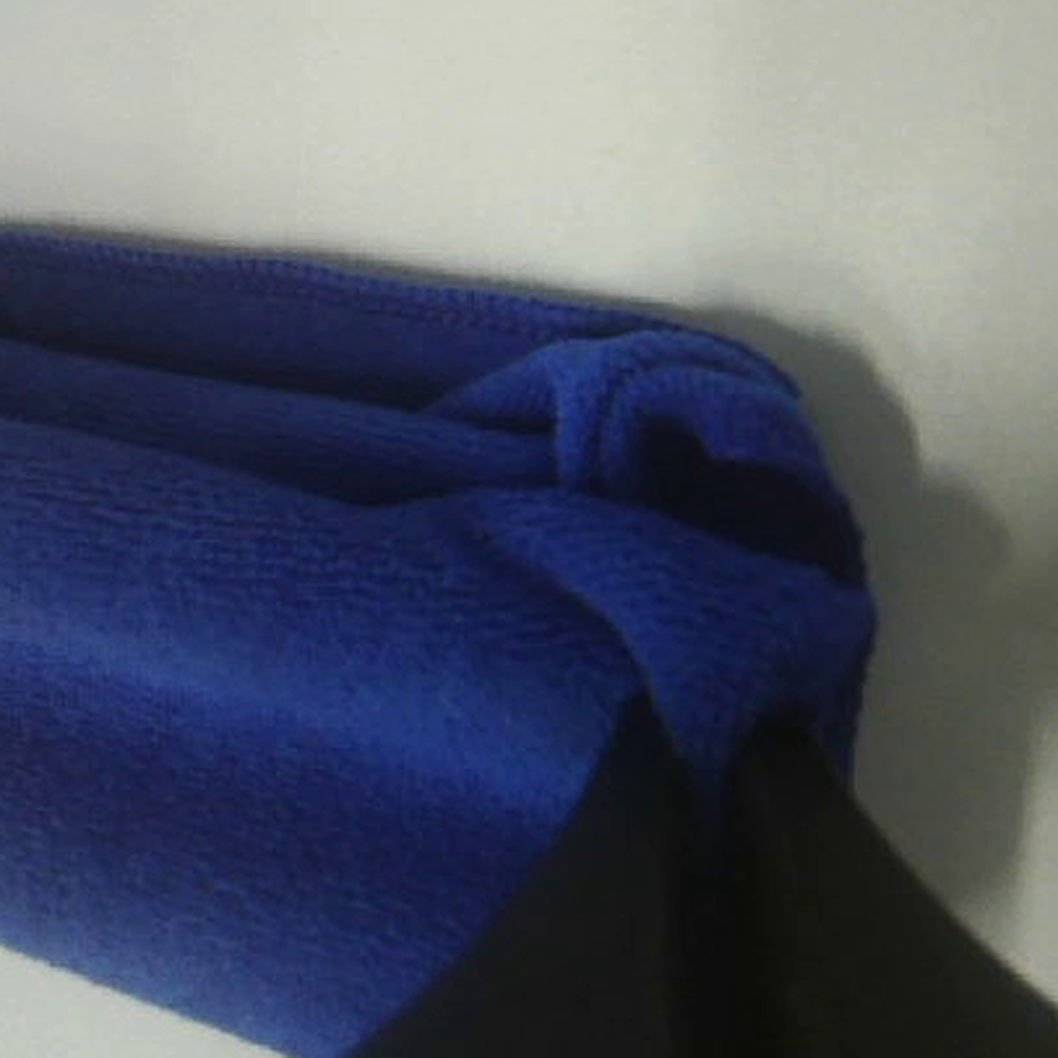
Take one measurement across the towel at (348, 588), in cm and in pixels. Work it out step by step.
Physical size ≈ 8.5 cm
Edge pixels: (297, 1057), (382, 277)
Apparent size = sqrt((382 - 297)^2 + (1057 - 277)^2) = 785 px
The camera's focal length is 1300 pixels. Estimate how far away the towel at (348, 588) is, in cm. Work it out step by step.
Distance = focal length * physical size / apparent size = 1300 * 8.5 / 785 = 14.1 cm
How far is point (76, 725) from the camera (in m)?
0.148
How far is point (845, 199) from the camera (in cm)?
12.9
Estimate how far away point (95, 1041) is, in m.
0.204
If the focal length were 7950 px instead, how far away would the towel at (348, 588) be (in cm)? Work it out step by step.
Distance = focal length * physical size / apparent size = 7950 * 8.5 / 785 = 86.1 cm
